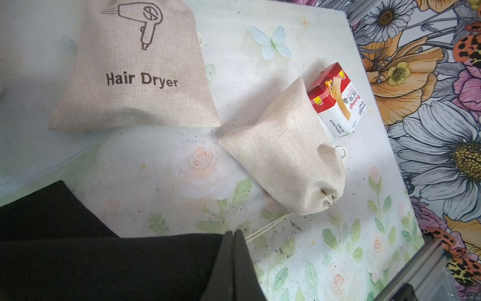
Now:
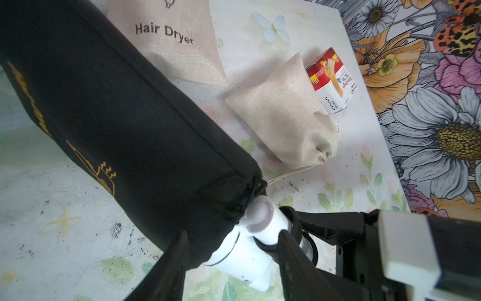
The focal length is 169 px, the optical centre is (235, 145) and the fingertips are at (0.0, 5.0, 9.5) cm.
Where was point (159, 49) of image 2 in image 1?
[136, 101]
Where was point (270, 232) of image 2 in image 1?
out of view
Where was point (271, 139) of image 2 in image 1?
[270, 183]
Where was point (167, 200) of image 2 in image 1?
out of view
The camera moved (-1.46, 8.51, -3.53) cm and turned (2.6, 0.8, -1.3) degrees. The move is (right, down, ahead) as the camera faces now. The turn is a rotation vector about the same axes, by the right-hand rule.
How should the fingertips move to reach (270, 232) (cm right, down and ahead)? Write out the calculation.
Match in image 1: out of view, so can't triangulate
Estimated depth ≈ 14.6 cm
Right of the camera ≈ 3.1 cm
Down from the camera ≈ 7.0 cm
From the fingertips = (right, down, depth) - fingertips = (3.1, 7.0, 14.6) - (0.0, 5.0, 9.5) = (3.1, 2.0, 5.1) cm
Between the fingers? no
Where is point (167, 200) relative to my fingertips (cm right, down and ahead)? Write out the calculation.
Match in image 1: out of view, so can't triangulate
Estimated depth ≈ 14.2 cm
Right of the camera ≈ -5.7 cm
Down from the camera ≈ 4.3 cm
From the fingertips = (right, down, depth) - fingertips = (-5.7, 4.3, 14.2) - (0.0, 5.0, 9.5) = (-5.7, -0.7, 4.7) cm
Between the fingers? no
